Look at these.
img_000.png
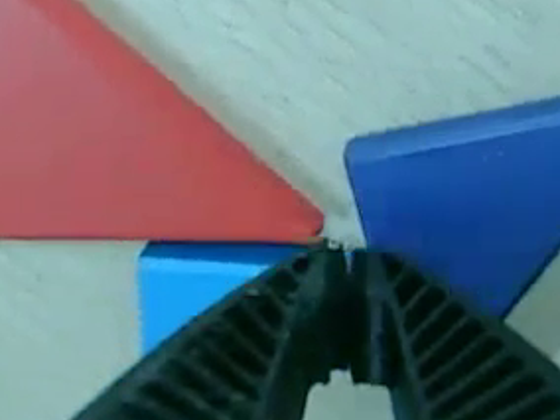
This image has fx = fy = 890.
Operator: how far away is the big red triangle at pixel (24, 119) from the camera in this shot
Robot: 14.0 centimeters.
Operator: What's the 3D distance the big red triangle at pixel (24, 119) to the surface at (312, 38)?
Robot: 4.4 centimeters.
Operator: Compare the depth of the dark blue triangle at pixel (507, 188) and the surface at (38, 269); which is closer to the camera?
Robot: The dark blue triangle at pixel (507, 188).
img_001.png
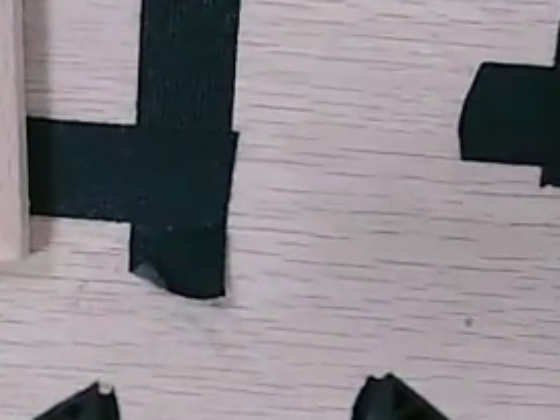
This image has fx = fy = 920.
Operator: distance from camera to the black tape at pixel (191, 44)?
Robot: 17.8 centimeters.
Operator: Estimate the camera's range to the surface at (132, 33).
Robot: 17.7 centimeters.
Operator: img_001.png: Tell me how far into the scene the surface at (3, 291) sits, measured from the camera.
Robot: 17.7 centimeters.
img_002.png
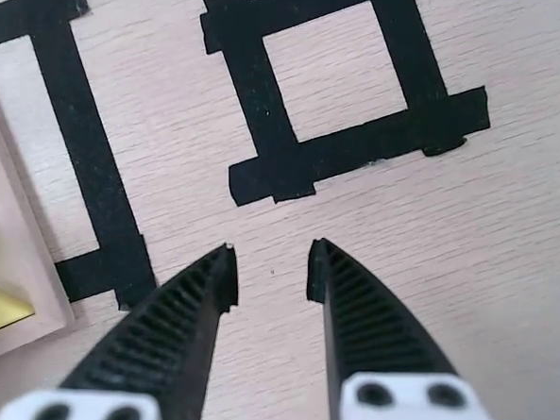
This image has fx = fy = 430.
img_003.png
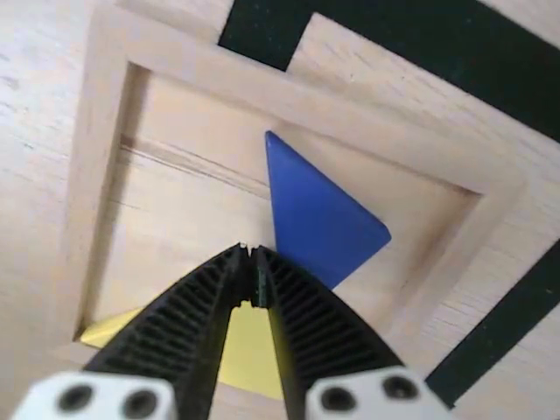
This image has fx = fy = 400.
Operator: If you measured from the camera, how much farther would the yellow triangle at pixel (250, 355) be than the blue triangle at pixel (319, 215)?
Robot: 2.9 centimeters.
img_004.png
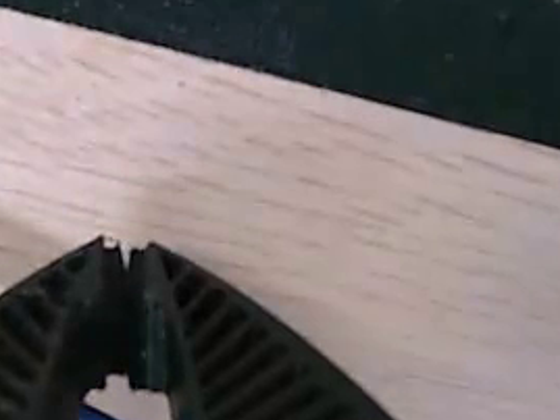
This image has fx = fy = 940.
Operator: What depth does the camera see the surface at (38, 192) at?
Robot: 12.2 centimeters.
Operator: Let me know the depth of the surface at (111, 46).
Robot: 11.6 centimeters.
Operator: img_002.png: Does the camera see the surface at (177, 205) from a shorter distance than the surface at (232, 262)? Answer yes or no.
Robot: No.
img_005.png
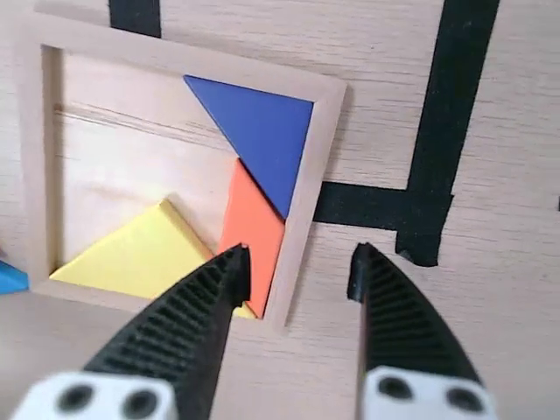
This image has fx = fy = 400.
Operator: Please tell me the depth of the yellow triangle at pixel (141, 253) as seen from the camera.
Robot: 17.5 centimeters.
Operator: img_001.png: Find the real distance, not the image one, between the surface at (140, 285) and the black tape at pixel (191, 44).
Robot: 4.7 centimeters.
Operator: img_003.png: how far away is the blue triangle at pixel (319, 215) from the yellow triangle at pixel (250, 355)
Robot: 6.4 centimeters.
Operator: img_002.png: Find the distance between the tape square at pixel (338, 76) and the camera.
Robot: 18.8 centimeters.
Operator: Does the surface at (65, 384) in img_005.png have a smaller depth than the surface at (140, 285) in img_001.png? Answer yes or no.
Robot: Yes.
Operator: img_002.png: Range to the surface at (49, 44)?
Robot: 19.0 centimeters.
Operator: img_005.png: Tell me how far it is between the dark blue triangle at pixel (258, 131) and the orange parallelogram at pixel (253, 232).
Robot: 4.4 centimeters.
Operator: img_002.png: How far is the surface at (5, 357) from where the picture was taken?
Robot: 18.8 centimeters.
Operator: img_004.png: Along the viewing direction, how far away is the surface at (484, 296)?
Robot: 13.1 centimeters.
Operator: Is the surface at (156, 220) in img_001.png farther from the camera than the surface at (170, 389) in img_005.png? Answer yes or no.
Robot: Yes.
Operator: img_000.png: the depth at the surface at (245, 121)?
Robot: 14.1 centimeters.
